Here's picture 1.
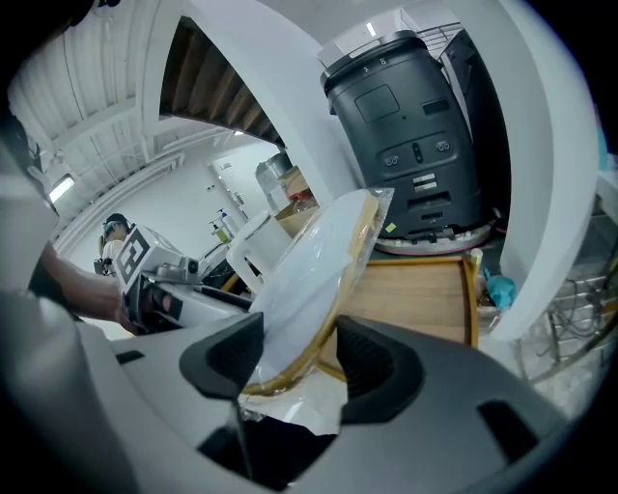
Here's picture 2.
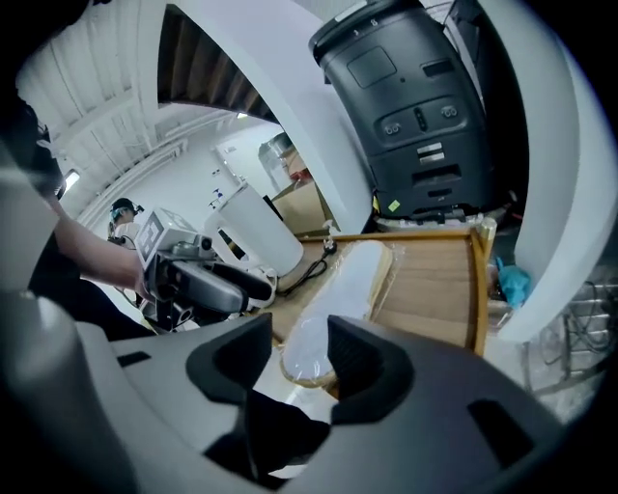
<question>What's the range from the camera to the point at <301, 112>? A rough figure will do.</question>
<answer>Looks like 51cm.</answer>
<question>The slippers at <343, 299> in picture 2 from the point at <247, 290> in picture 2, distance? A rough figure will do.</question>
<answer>They're about 14cm apart.</answer>
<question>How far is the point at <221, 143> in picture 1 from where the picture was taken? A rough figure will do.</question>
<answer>Somewhere near 277cm.</answer>
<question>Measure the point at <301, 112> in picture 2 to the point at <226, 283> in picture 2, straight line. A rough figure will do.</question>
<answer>Roughly 73cm.</answer>
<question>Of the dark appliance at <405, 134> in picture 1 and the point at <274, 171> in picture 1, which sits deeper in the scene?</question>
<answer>The point at <274, 171> in picture 1 is further.</answer>
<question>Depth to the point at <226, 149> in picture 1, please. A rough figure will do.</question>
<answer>289cm or so.</answer>
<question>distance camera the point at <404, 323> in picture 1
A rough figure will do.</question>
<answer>The camera is 22cm from the point at <404, 323> in picture 1.</answer>
